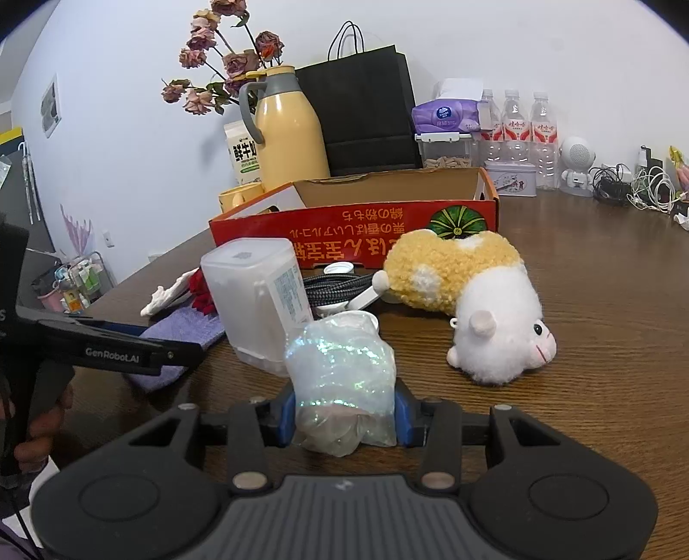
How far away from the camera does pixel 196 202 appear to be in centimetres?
100.3

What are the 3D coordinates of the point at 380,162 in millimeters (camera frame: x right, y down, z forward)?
(72, -313, 618)

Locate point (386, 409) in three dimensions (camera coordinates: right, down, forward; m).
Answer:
(0.016, 0.037, 0.116)

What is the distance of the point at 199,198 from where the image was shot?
98.8cm

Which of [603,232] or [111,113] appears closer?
[603,232]

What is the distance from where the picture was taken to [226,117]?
79.1cm

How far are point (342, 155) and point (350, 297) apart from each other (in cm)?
52.4

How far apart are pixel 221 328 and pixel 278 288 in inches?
4.42

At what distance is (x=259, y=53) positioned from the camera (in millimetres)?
501

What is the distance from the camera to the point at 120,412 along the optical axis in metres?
0.194

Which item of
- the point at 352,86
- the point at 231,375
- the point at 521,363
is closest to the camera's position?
the point at 521,363

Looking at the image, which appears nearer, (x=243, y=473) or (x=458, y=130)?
(x=243, y=473)

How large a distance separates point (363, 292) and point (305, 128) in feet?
1.473

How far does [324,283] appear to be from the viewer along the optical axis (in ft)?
0.981

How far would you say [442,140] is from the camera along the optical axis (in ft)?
1.695

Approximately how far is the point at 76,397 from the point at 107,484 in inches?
10.72

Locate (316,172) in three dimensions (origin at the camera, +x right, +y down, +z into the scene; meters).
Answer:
(-0.056, -0.269, 0.577)

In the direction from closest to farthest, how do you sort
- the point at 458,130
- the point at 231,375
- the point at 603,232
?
the point at 231,375 → the point at 603,232 → the point at 458,130

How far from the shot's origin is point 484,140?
1.834ft

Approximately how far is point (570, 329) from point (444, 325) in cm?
9.9

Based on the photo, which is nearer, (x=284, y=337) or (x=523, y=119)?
(x=284, y=337)

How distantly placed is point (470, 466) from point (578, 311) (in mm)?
172

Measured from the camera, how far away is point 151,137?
0.912 m
